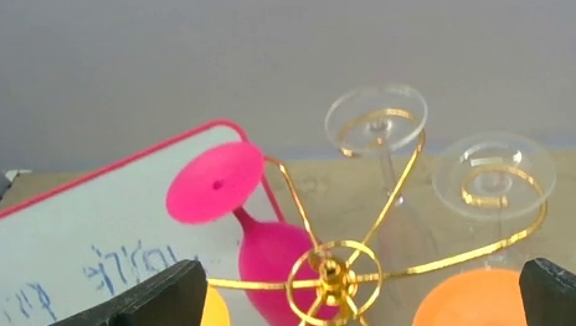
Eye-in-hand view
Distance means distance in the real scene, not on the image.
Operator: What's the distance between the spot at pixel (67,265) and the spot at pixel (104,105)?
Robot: 401 mm.
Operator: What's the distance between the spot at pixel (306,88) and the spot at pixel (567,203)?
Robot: 391 mm.
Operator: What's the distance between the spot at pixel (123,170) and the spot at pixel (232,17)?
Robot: 276 mm.
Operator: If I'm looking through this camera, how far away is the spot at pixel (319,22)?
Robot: 701 mm.
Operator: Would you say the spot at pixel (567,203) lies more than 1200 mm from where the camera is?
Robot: No.
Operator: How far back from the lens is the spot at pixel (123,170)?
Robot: 550 mm.
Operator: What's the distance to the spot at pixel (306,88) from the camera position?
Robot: 780 mm.
